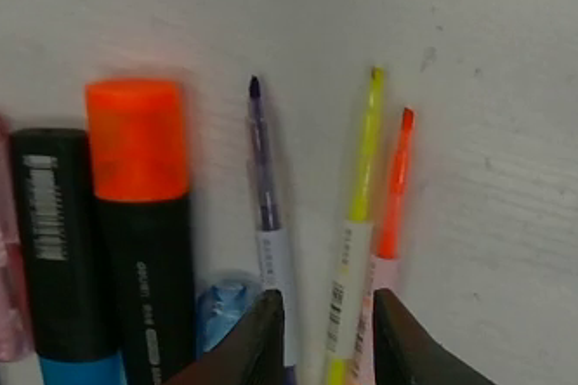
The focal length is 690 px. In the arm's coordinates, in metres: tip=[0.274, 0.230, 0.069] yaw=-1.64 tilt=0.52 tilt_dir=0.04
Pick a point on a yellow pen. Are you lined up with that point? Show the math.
Yellow pen: at (349, 278)
Where the gripper would land: (343, 196)
Gap right in the picture ≈ 0.002 m
Gap up in the picture ≈ -0.026 m
Picture right, in the arm's axes = (cos(yaw), sin(yaw)) = (cos(-1.64), sin(-1.64)) = (-0.069, -0.998)
Picture up, in the arm's axes = (-sin(yaw), cos(yaw)) = (0.998, -0.069)
Move = gap right × picture right + gap up × picture up = 0.002 × (-0.069, -0.998) + (-0.026) × (0.998, -0.069) = (-0.026, 0.000) m
Goal = tip + move = (0.274, 0.230) + (-0.026, 0.000) = (0.248, 0.230) m
Distance to move = √((-0.026)² + 0.000²) = 0.026 m
Lined up (within 0.02 m)? 0.026 ≥ 0.02, so no
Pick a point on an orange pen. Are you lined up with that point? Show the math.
Orange pen: at (384, 261)
Where the gripper would land: (343, 196)
Gap right in the picture ≈ 0.012 m
Gap up in the picture ≈ -0.021 m
Picture right, in the arm's axes = (cos(yaw), sin(yaw)) = (cos(-1.64), sin(-1.64)) = (-0.069, -0.998)
Picture up, in the arm's axes = (-sin(yaw), cos(yaw)) = (0.998, -0.069)
Move = gap right × picture right + gap up × picture up = 0.012 × (-0.069, -0.998) + (-0.021) × (0.998, -0.069) = (-0.022, -0.011) m
Goal = tip + move = (0.274, 0.230) + (-0.022, -0.011) = (0.252, 0.219) m
Distance to move = √((-0.022)² + (-0.011)²) = 0.025 m
Lined up (within 0.02 m)? 0.025 ≥ 0.02, so no
